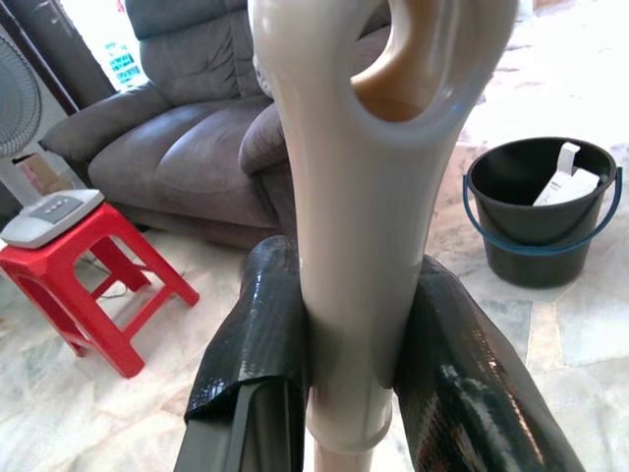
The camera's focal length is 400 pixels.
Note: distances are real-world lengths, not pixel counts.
**Straight-line distance, the spot at pixel (32, 440) to the spot at pixel (403, 376)?**
About 1302 mm

**Tell me how far into the scene the spot at pixel (32, 440) sits, measured from the camera.**
About 1020 mm

**Please tell me the depth of the spot at pixel (403, 376) as seen from the camera.**
About 74 mm

**What is the distance between the spot at pixel (116, 213) and the spot at pixel (506, 190), measured point to point?**
About 1005 mm

**I'm wondering how far the spot at pixel (74, 216) is from the spot at pixel (143, 244).**
About 185 mm

**Tell me the distance from the viewpoint to the spot at pixel (74, 216).**
About 1010 mm

**Camera distance of the spot at pixel (143, 244)?**
About 1116 mm

